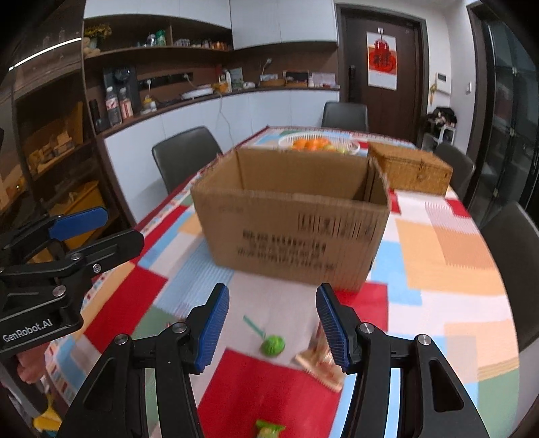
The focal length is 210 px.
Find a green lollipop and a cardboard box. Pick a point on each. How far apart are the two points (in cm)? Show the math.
Green lollipop: pixel (272, 347), depth ≈ 21.2 cm
Cardboard box: pixel (289, 215), depth ≈ 21.7 cm
Difference in the image plane ≈ 15.1 cm
Depth difference = 21.7 − 21.2 = 0.5 cm
Total distance = √(difference in the image plane² + depth difference²) = √(15.1² + 0.5²) = 15.1 cm
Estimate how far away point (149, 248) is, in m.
0.382
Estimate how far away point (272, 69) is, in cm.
174.1
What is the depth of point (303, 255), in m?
0.253
